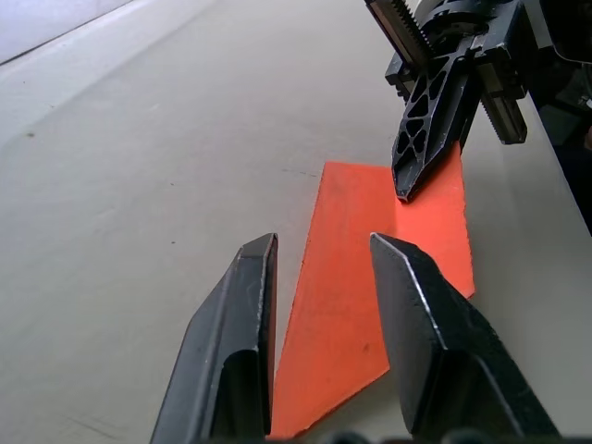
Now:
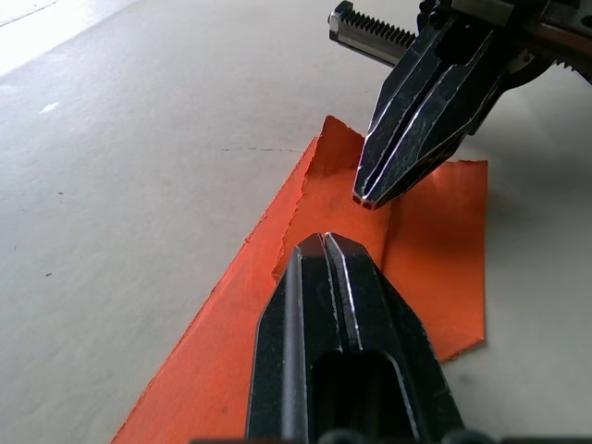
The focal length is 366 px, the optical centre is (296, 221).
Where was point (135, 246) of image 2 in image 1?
[223, 232]
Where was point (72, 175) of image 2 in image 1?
[176, 170]
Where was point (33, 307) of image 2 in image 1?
[164, 261]
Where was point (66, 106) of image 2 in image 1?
[164, 109]
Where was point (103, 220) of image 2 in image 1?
[201, 209]
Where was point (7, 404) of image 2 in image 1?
[160, 315]
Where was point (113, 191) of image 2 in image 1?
[205, 188]
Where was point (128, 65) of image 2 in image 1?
[207, 76]
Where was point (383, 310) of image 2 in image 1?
on the gripper
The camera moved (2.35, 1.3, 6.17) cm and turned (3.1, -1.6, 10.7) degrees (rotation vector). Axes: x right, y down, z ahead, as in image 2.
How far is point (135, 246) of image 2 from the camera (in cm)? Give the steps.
In image 1: (223, 232)
Lens distortion: small
Without the rotation = (223, 232) rotated by (-3.1, 1.6, -10.7) degrees = (238, 264)
Shift in x = 238 - 135 = 103 px
Pixels from centre = 238 - 296 = -58 px
Depth = (focal length * move right - pixels from centre * move ahead) / shift = (366 * 2.35 - (-58) * 6.17) / 103 = (860.1 - (-357.86)) / 103 = 1217.96 / 103 = 11.8 cm
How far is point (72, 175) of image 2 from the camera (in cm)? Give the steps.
In image 1: (176, 170)
Lens distortion: small
Without the rotation = (176, 170) rotated by (-3.1, 1.6, -10.7) degrees = (182, 212)
Shift in x = 182 - 72 = 110 px
Pixels from centre = 182 - 296 = -114 px
Depth = (focal length * move right - pixels from centre * move ahead) / shift = (366 * 2.35 - (-114) * 6.17) / 110 = (860.1 - (-703.38)) / 110 = 1563.48 / 110 = 14.2 cm
